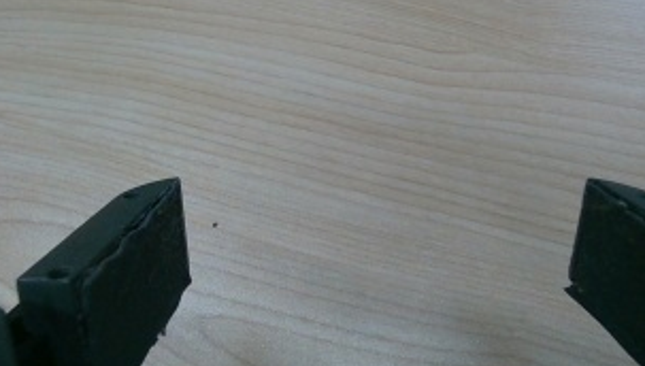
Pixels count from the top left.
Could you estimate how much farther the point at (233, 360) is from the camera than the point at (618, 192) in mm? 41
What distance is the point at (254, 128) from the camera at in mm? 164
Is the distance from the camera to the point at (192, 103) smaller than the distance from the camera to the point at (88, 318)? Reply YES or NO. NO
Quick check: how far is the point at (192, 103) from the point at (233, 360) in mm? 95
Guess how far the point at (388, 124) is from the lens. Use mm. 162
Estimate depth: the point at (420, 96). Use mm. 168
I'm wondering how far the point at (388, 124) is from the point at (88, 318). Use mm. 120
